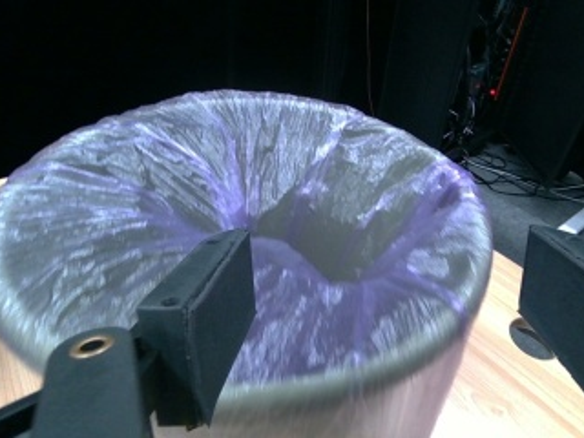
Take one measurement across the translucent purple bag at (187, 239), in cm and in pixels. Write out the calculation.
Actual size ~ 20.0 cm
Endpoints: (9, 177), (466, 337)
Size in the image = sqrt((466 - 9)**2 + (337 - 177)**2) = 484 px
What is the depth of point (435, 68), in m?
1.510
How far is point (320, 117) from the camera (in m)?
0.257
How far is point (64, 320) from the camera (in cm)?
12.0
